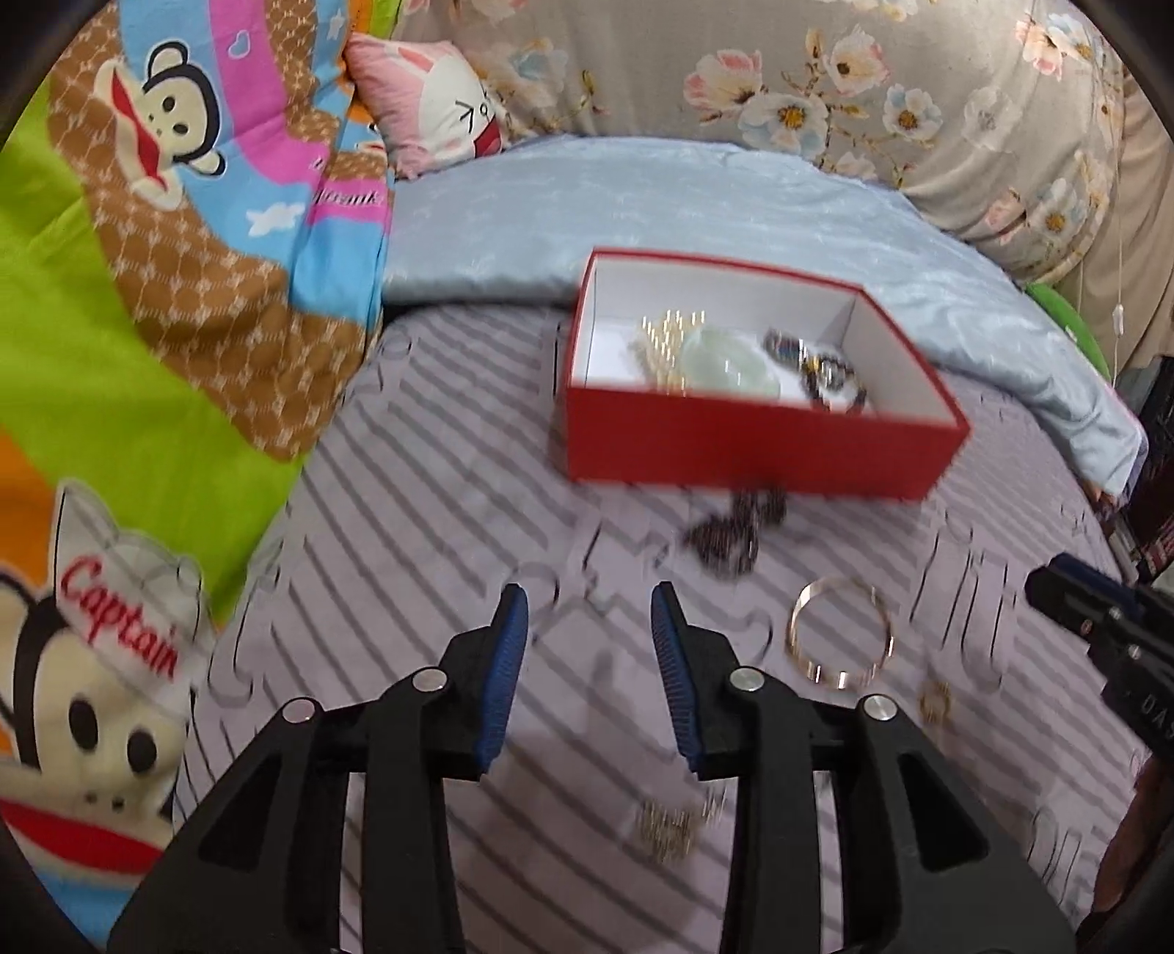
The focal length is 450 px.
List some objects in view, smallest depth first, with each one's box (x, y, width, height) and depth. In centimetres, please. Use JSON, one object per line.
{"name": "gold chain jewelry", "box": [638, 784, 89, 80], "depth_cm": 12.6}
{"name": "gold ring", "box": [786, 577, 109, 114], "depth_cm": 16.9}
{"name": "red box", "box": [564, 250, 405, 250], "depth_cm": 20.8}
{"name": "gold chain jewelry", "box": [639, 310, 66, 84], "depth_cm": 29.6}
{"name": "light blue quilt", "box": [384, 137, 763, 358], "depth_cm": 42.2}

